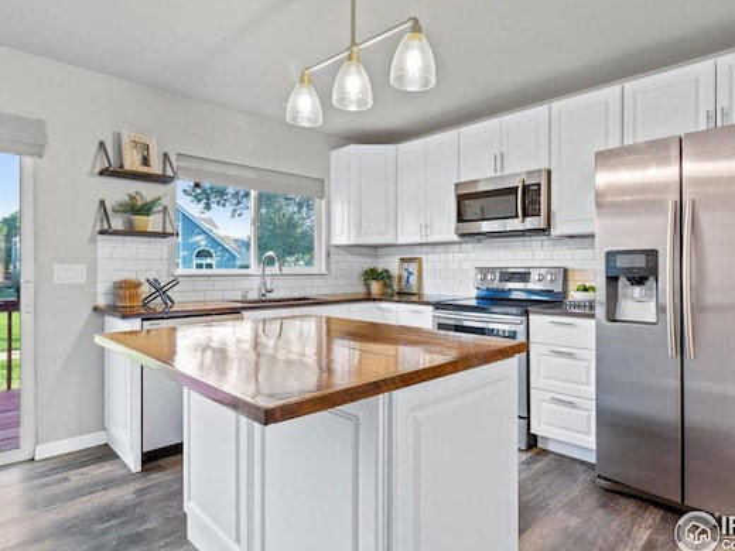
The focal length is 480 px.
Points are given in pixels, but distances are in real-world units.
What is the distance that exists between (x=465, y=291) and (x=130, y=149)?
2.72 m

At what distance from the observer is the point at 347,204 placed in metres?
4.32

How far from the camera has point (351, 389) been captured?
102cm

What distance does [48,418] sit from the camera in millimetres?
3056

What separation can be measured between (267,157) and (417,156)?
1.26m

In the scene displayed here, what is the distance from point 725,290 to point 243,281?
325 cm

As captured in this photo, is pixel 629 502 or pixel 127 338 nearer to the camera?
pixel 127 338

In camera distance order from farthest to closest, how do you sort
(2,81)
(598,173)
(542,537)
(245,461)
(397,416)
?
(2,81), (598,173), (542,537), (245,461), (397,416)

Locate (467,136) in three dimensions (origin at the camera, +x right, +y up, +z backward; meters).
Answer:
(0.78, 1.08, -3.68)

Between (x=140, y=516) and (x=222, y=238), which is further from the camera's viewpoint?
(x=222, y=238)

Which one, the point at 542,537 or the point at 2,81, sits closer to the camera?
the point at 542,537

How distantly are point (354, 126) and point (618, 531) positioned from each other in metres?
3.54

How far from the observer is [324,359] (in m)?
1.34

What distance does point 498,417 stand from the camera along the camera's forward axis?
1.50m

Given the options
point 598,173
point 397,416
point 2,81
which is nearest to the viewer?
point 397,416

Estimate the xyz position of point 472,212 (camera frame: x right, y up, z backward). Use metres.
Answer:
(0.81, 0.48, -3.61)

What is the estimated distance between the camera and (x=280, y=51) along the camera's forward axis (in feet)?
9.33

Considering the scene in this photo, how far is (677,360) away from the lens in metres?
2.11

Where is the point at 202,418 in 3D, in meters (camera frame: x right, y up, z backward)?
(-0.61, -0.54, -1.82)

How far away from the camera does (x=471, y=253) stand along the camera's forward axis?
13.3 feet

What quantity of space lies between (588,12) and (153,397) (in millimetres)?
3158

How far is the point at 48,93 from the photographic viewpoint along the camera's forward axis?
3068mm

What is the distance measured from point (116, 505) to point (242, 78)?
2604mm
